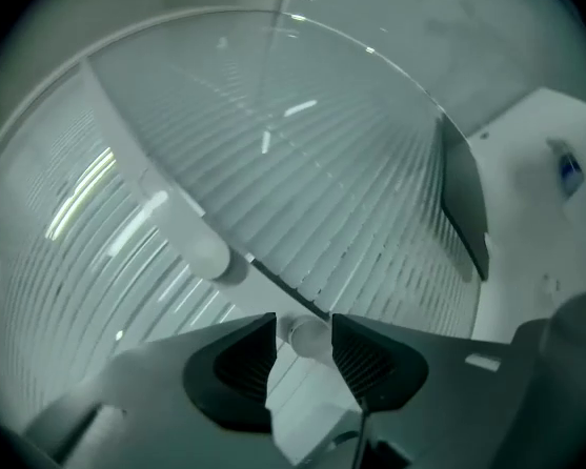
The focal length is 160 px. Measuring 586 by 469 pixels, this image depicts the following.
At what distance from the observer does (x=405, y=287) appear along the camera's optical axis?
0.584ft

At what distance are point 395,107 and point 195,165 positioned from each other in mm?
513

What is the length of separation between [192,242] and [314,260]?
0.373 feet

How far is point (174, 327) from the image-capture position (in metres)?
0.116

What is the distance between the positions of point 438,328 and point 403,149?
1.133ft

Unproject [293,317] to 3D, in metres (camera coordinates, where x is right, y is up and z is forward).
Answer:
(-0.001, -0.069, 0.123)

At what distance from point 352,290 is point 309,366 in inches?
3.51

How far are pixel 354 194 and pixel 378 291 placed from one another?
0.129 metres

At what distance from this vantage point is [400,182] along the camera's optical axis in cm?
23.4

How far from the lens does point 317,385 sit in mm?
117

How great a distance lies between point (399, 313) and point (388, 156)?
0.865 ft

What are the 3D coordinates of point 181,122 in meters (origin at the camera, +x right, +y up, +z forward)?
(-0.153, 0.153, 0.168)

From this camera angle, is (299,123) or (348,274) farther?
(299,123)

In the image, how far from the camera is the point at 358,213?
0.192m

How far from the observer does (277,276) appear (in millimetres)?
148

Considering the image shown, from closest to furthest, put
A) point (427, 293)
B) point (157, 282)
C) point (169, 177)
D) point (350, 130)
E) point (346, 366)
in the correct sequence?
point (346, 366) < point (157, 282) < point (169, 177) < point (427, 293) < point (350, 130)

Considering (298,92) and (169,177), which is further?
(298,92)

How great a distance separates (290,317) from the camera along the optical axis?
4.82 inches

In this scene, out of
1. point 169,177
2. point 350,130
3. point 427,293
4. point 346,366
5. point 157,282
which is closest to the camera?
point 346,366

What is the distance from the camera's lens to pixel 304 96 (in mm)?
238

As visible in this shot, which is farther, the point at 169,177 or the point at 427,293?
the point at 427,293

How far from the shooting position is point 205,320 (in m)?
0.126

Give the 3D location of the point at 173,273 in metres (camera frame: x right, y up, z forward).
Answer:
(-0.113, -0.036, 0.128)
